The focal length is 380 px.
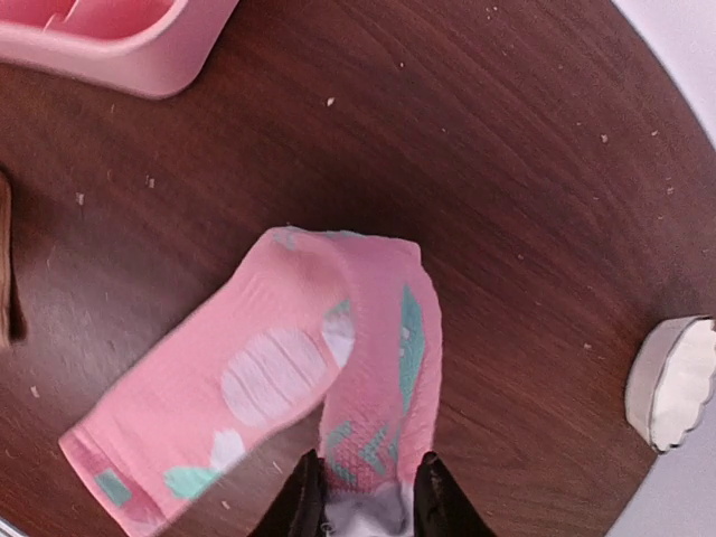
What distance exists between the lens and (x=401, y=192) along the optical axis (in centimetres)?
22.2

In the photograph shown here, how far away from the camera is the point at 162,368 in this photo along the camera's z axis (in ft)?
0.613

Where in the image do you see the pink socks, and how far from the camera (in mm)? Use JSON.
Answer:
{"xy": [280, 380], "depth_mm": 191}

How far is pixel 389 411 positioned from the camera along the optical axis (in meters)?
0.096

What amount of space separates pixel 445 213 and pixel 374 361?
5.78 inches

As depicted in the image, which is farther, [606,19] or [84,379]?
[606,19]

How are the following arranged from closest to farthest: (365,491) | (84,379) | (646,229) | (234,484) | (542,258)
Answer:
(365,491), (84,379), (234,484), (542,258), (646,229)

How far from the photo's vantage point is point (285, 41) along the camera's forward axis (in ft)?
0.650

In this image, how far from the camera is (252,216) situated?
0.203 metres

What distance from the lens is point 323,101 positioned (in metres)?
0.207

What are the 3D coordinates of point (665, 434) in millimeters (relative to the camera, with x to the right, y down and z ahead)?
(294, 164, 262)

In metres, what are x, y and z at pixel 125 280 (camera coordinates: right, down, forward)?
(-0.136, 0.008, 0.188)

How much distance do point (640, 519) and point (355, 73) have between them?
58.6cm

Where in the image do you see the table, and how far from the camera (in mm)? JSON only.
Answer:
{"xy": [503, 168], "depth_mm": 238}

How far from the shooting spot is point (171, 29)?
0.115 meters

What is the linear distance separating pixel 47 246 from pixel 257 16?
19.0cm

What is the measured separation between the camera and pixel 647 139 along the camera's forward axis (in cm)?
27.6

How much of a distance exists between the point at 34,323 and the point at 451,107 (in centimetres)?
30.2

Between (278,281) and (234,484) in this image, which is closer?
(278,281)
